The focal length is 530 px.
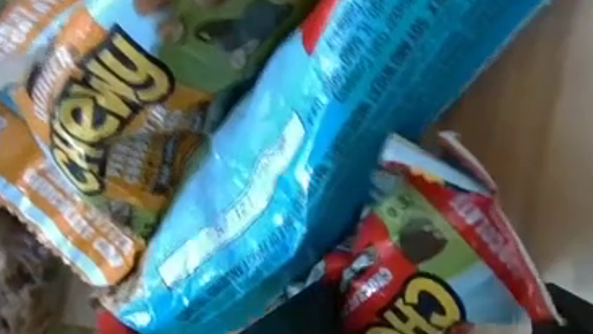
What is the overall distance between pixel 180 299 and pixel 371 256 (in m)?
0.039

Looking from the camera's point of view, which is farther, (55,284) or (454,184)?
(55,284)

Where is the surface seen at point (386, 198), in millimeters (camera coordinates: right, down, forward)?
(15, 5, 88)

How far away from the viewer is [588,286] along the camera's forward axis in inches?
3.97

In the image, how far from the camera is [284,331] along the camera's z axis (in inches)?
3.15

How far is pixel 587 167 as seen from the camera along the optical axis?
94 mm

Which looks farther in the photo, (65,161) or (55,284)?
(55,284)

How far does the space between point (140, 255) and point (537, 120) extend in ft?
0.272

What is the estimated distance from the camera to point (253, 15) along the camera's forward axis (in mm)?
88

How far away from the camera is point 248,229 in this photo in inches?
3.75

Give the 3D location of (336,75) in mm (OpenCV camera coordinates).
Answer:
(6, -14, 80)

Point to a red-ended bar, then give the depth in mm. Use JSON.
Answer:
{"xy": [413, 281], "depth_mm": 86}

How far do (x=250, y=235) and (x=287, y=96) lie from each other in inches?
1.02

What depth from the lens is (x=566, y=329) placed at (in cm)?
7.8

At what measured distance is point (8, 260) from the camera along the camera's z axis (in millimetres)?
125

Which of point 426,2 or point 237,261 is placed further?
point 237,261

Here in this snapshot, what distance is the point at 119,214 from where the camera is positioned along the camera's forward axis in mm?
107

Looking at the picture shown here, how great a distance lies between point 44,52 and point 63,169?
0.022 meters
